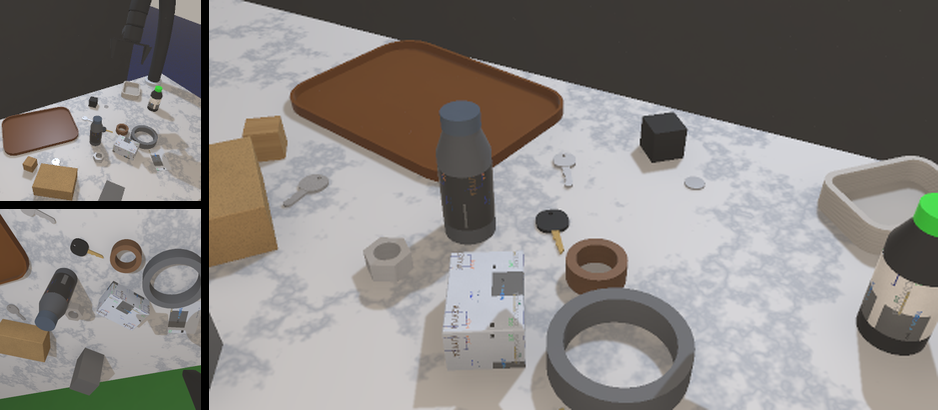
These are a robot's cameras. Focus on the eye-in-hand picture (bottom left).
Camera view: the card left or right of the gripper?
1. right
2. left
1.
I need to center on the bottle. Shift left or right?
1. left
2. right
1.
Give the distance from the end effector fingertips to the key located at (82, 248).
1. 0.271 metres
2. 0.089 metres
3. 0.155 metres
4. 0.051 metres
1.
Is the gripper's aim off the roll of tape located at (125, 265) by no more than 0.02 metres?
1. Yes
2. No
2.
